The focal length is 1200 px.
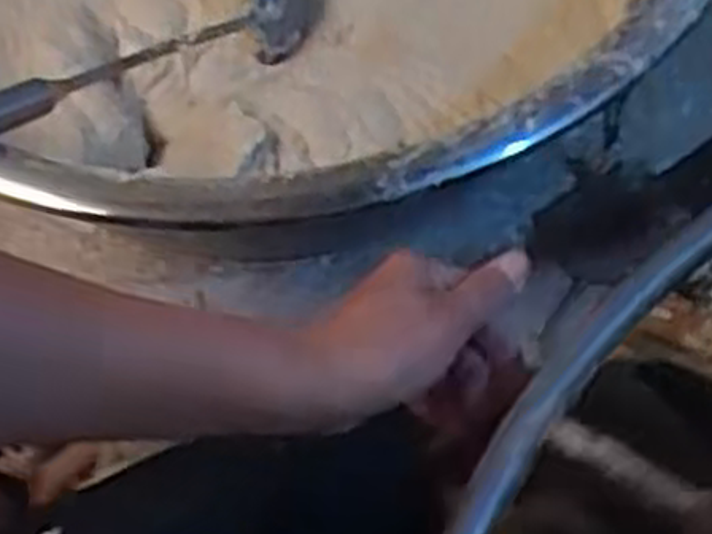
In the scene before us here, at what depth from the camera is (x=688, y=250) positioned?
55.9 cm

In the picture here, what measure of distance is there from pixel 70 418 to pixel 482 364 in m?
0.20

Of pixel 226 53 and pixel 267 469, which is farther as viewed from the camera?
pixel 226 53

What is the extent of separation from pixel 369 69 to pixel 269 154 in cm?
8.2

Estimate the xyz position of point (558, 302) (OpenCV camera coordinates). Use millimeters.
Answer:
(128, 23, 765)

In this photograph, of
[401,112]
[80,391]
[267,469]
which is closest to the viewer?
[80,391]

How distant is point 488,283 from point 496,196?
28.0 cm

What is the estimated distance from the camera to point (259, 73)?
78.6cm

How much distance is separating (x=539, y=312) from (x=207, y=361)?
1.080ft

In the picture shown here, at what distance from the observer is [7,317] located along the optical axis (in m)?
0.46

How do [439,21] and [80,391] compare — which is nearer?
[80,391]

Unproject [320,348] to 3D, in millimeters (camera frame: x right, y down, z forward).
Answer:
(-15, 34, 499)

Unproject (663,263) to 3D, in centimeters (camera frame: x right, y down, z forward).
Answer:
(14.1, -0.2, 55.9)

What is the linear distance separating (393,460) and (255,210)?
177 mm

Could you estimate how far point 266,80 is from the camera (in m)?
0.78

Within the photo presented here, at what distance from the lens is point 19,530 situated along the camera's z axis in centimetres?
64.7

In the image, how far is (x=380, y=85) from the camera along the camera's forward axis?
0.74 metres

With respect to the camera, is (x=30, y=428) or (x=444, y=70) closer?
(x=30, y=428)

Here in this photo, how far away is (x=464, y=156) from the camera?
604 millimetres

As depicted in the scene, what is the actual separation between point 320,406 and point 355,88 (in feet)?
0.98

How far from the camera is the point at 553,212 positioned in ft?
2.63

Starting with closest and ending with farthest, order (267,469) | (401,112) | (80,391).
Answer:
(80,391) < (267,469) < (401,112)

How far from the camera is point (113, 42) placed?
0.80 metres
